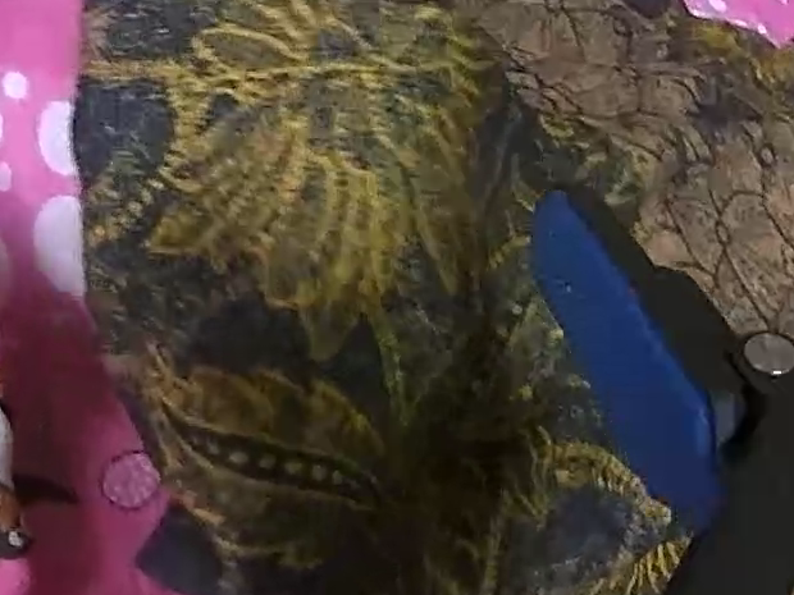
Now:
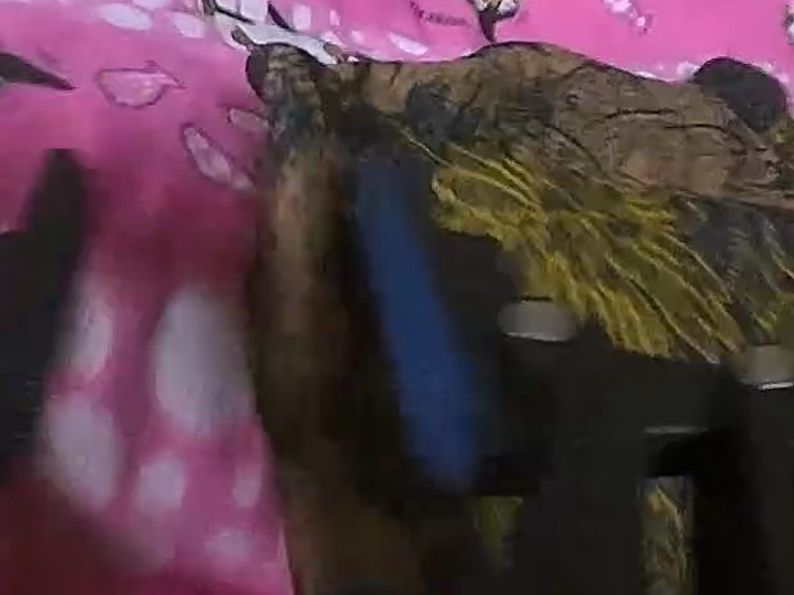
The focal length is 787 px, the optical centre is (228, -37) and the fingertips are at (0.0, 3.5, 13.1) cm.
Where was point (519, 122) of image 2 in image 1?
[419, 3]
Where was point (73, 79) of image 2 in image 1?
out of view
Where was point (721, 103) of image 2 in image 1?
out of view
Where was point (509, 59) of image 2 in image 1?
out of view
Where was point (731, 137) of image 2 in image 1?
[616, 20]
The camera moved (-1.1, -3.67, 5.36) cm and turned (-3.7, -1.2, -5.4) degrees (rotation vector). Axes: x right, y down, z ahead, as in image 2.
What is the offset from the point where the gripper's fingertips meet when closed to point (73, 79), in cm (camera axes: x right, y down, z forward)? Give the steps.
Same point in image 1: out of view, so can't triangulate
Estimated depth ≈ 15.7 cm
Right of the camera = (x − centre x) × depth / focal length = (73 − 228) × 15.7 / 787 = -3.1 cm
Down from the camera = (y − centre y) × depth / focal length = (79 − (-37)) × 15.7 / 787 = 2.3 cm
Offset = (right, down, depth) − fingertips = (-3.1, 2.3, 15.7) − (0.0, 3.5, 13.1) = (-3.1, -1.2, 2.6) cm
Between the fingers? no
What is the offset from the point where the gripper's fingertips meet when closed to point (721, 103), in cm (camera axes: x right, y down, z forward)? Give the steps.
Same point in image 1: out of view, so can't triangulate
Estimated depth ≈ 20.5 cm
Right of the camera ≈ 15.2 cm
Down from the camera ≈ 4.3 cm
Offset = (right, down, depth) − fingertips = (15.2, 4.3, 20.5) − (0.0, 3.5, 13.1) = (15.2, 0.8, 7.4) cm
Between the fingers? no
